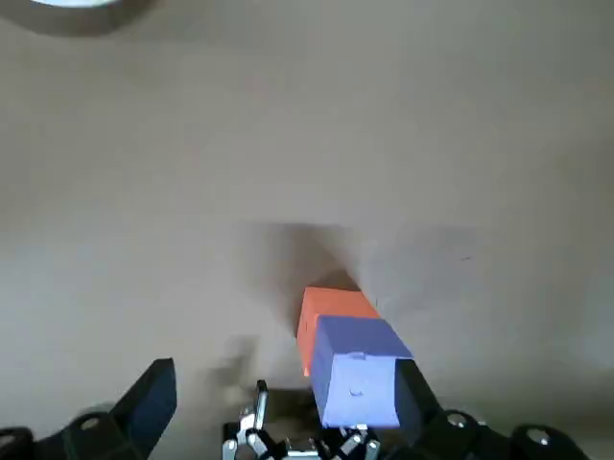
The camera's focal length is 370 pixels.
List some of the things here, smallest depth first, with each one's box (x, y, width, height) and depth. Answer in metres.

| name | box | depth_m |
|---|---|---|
| purple box | [311, 315, 102, 112] | 0.244 |
| orange box | [296, 287, 84, 90] | 0.326 |

